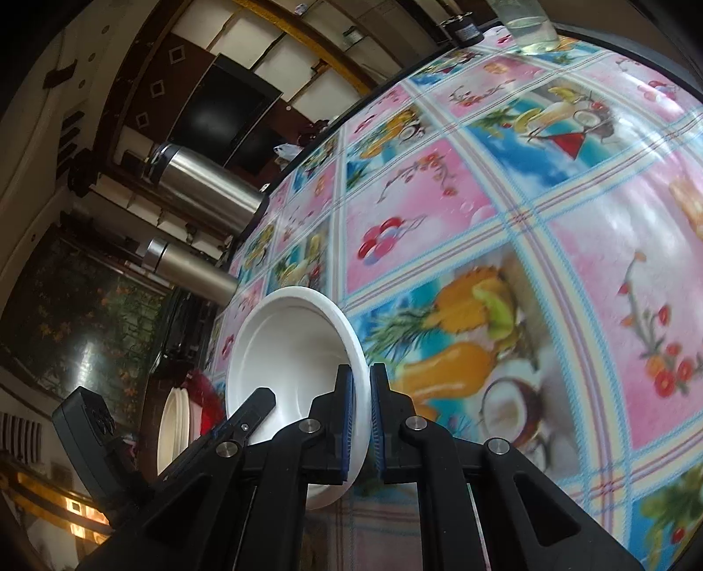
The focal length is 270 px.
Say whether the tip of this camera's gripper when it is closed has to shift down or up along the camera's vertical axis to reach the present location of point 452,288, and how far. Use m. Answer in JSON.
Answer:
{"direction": "up", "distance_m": 0.044}

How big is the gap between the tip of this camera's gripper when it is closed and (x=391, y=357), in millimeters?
36

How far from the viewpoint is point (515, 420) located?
0.097m

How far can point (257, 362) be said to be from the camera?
0.178 metres

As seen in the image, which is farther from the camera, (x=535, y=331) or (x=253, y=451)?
(x=535, y=331)

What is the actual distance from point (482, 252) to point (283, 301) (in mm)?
121

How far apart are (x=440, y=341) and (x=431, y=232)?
0.079m

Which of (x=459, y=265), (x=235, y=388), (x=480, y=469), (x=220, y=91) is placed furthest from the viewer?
(x=220, y=91)

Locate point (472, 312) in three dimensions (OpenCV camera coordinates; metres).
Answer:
(0.060, 0.005, 0.134)

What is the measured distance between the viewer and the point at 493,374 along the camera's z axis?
0.373ft

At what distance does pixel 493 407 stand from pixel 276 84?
2.514 metres

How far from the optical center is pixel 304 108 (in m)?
1.875

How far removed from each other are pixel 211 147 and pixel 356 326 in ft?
8.625

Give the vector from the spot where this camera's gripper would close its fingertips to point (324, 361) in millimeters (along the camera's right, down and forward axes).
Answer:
(-23, 1, 39)

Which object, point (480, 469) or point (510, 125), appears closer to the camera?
point (480, 469)

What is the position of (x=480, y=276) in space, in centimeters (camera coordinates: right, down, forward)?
(6.7, -1.4, 13.9)

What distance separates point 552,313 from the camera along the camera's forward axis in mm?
103

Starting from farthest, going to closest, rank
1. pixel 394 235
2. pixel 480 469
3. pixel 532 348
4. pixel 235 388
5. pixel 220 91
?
pixel 220 91, pixel 394 235, pixel 235 388, pixel 532 348, pixel 480 469

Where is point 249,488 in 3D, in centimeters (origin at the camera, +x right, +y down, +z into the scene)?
(-3.3, 5.7, 6.3)

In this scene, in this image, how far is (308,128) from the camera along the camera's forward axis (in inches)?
77.70

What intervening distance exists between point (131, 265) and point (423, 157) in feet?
12.631

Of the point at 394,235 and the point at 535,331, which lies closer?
the point at 535,331

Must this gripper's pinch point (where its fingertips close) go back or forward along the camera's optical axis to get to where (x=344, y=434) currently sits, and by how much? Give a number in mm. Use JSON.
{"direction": "back", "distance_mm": 52}

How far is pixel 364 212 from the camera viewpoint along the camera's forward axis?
248mm

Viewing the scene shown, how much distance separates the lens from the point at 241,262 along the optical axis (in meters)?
0.513

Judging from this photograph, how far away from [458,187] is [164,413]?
455 millimetres

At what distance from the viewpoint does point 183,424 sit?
0.743ft
